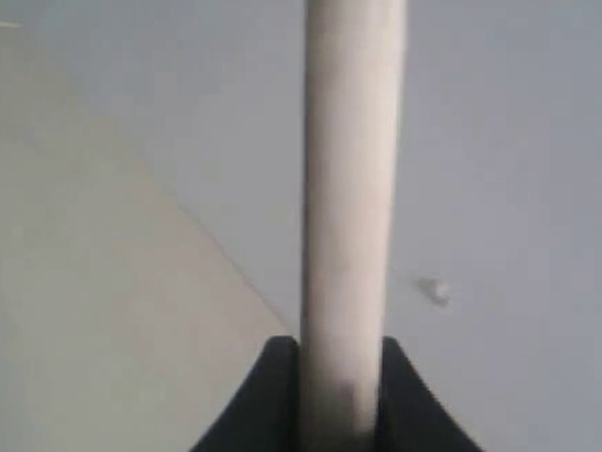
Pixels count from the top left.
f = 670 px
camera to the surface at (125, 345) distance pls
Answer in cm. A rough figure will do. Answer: 46
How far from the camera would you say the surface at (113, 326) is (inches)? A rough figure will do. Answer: 19
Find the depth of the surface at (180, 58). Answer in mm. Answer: 593
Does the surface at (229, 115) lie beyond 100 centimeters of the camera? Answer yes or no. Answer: no
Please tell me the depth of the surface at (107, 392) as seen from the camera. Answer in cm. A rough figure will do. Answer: 43
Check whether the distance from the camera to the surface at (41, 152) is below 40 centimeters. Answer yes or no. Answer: no
